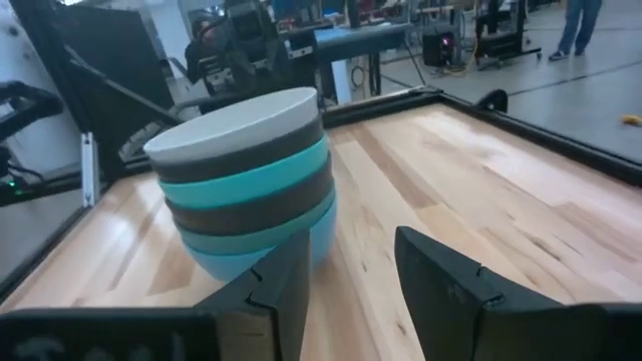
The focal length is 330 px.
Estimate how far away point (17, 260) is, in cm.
45.6
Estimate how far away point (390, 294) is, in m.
0.285
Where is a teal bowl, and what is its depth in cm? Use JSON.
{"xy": [219, 192], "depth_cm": 22.9}
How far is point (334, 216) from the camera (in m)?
0.307
